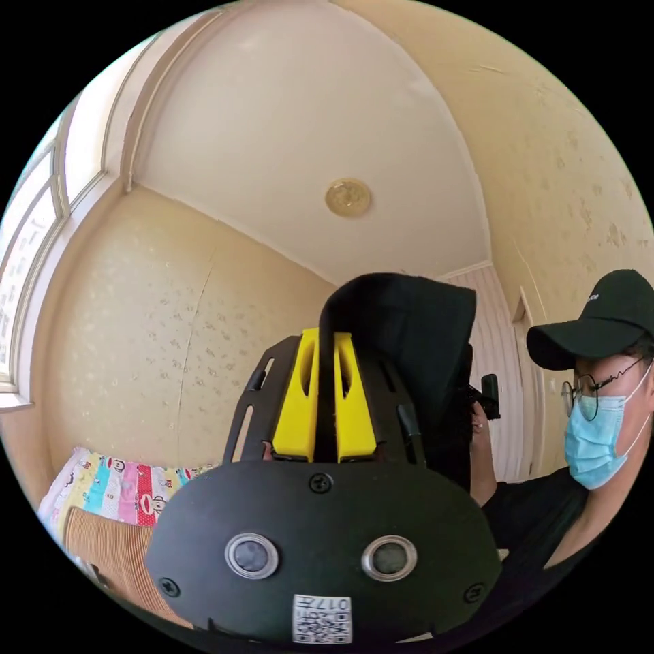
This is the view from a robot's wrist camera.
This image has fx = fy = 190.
### Estimate how far from the lens the spot at (197,229) is.
1.74 metres

### Depth estimate for the spot at (259,349), please.
2.08 metres

### Kindly provide the distance between the spot at (210,224) and the spot at (198,336).
1.39 metres

### The spot at (198,336) — depth?
1.64 metres

### The spot at (234,368) is how far from the camera?
1.84 metres

